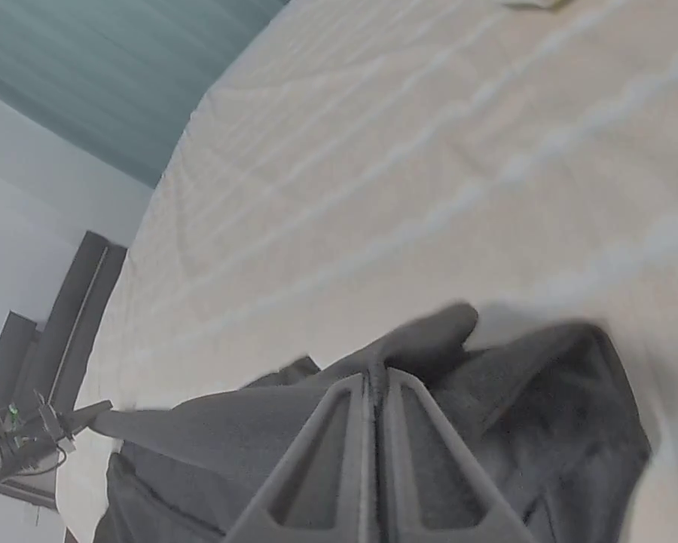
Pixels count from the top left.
**The surface at column 13, row 286 or the surface at column 576, row 189: which one is farther away from the camera? Answer in a sentence.**
The surface at column 13, row 286 is further away.

**The surface at column 82, row 263 or the surface at column 658, row 145: which one is farther away from the camera? Answer in a sentence.**
The surface at column 82, row 263 is further away.

**The surface at column 239, row 35 or the surface at column 160, row 476: which one is farther away from the camera? Answer in a sentence.**
The surface at column 239, row 35 is further away.

**At what distance from the camera does the surface at column 144, row 94 appear (m)? Tell me briefly.**
About 1.8 m.

